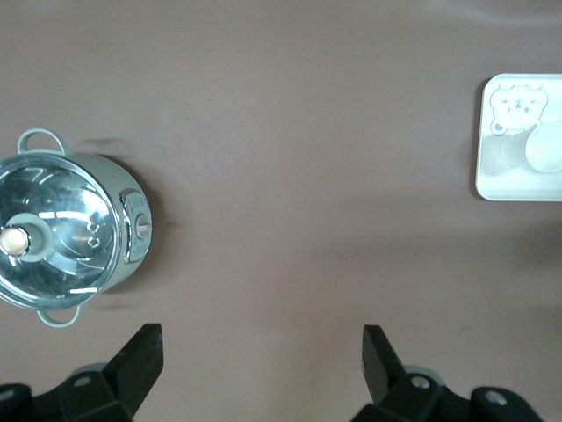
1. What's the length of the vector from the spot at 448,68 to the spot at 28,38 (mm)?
749 mm
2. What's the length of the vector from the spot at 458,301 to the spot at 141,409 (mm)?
668 mm
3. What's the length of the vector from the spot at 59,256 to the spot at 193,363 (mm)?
320 mm
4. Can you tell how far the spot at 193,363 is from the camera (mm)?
674 mm
